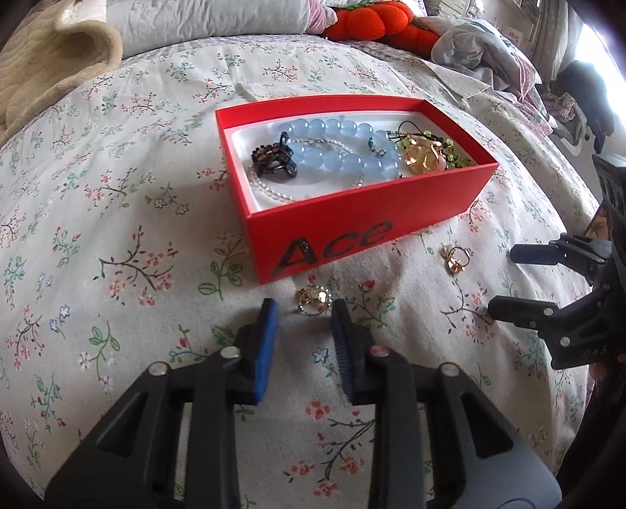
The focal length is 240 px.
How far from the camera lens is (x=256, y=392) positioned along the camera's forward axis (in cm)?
6.4

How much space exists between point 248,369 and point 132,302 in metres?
0.085

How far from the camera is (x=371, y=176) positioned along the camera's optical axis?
0.406 ft

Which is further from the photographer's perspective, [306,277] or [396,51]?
[396,51]

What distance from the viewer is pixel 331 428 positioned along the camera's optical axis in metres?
0.091

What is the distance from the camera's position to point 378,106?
0.525ft

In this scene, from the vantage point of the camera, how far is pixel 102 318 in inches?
3.82

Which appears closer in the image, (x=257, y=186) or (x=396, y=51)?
(x=257, y=186)

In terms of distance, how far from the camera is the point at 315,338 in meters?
0.117

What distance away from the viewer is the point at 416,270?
13.6cm

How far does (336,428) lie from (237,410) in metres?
0.048

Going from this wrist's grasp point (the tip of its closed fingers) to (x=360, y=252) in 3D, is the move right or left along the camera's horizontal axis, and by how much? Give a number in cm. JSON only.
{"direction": "right", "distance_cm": 3.5}

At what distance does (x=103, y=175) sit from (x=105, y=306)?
5.18 inches

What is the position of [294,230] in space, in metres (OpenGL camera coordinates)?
(-0.003, 0.007, -0.096)

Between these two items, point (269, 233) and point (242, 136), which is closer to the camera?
point (269, 233)

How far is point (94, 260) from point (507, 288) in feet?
0.970

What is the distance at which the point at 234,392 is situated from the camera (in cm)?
6.3

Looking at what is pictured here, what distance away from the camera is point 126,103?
0.239m

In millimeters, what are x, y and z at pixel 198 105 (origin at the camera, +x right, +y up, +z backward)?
(-137, 186, -256)

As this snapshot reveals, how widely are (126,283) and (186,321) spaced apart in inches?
1.74

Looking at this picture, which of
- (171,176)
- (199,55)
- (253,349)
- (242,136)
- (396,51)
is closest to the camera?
(253,349)

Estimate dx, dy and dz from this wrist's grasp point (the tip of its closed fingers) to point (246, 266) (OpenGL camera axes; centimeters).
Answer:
(-3.1, 2.4, -0.2)

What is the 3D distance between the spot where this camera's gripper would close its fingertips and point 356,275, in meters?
0.036

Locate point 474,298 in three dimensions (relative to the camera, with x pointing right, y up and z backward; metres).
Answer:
(0.117, -0.035, -0.130)

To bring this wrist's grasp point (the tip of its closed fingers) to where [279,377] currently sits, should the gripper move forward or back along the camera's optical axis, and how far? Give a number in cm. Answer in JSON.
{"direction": "back", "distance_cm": 2.7}

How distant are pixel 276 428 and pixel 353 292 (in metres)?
0.084

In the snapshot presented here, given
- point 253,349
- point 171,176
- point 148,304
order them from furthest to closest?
point 171,176, point 148,304, point 253,349
